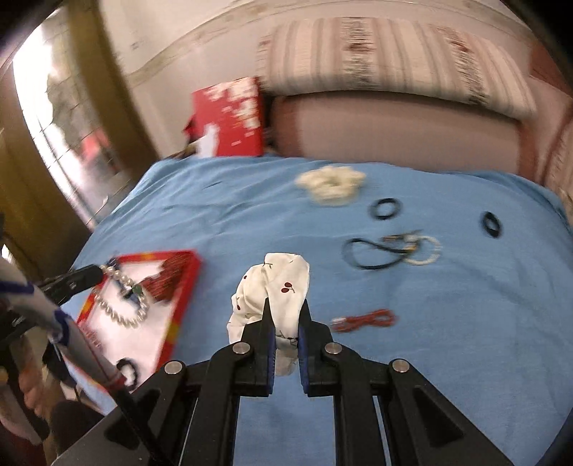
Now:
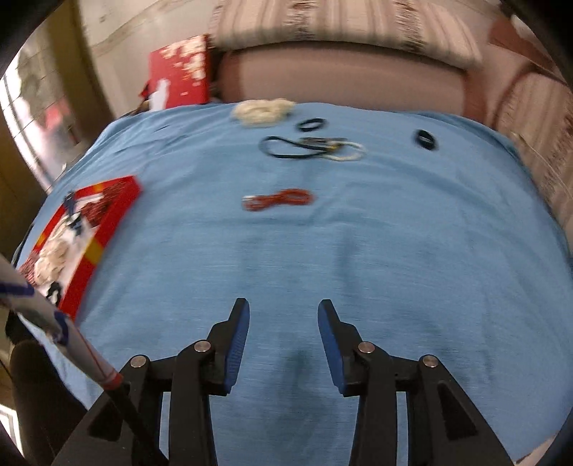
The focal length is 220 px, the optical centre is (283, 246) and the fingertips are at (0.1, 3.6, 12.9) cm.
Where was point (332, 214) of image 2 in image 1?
[415, 338]
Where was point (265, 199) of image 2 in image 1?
[355, 321]
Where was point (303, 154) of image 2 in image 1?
[387, 262]
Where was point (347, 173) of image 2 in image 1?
[426, 281]
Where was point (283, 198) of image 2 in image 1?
[372, 320]
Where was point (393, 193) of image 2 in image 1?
[468, 306]
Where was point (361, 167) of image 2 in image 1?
[438, 273]
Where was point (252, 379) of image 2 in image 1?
out of view
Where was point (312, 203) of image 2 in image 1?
[397, 324]
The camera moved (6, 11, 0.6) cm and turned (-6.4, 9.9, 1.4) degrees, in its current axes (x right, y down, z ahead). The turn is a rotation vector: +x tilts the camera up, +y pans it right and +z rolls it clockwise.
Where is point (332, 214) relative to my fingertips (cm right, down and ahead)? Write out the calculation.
Same point in image 1: (415, 338)
Lens distortion: too large to triangulate
Depth ≈ 22.6 cm
Right of the camera ≈ 5.2 cm
Down from the camera ≈ -3.3 cm
Offset = (right, down, depth) - fingertips = (5.2, -3.3, 22.6) - (0.1, 3.6, 12.9) = (5.1, -6.9, 9.7) cm
Between the fingers? no
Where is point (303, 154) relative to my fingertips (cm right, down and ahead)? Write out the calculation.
Same point in image 1: (387, 262)
Lens distortion: small
Corrected for the turn = (387, 262) rotated by (6.4, -9.9, -1.4) degrees = (344, 235)
Disparity in y = 235 - 154 = 81 px
Pixels from centre = 235 - 246 = -11 px
Depth = (focal length × move down - pixels from centre × move ahead) / disparity = (220 × 11 - (-11) × 0.6) / 81 = (2420 - (-6.6)) / 81 = 2426.6 / 81 = 30.0 cm
Right of the camera ≈ 2.9 cm
Down from the camera ≈ -13.4 cm
Offset = (right, down, depth) - fingertips = (2.9, -13.4, 30.0) - (0.1, 3.6, 12.9) = (2.8, -17.0, 17.1) cm
Between the fingers? no
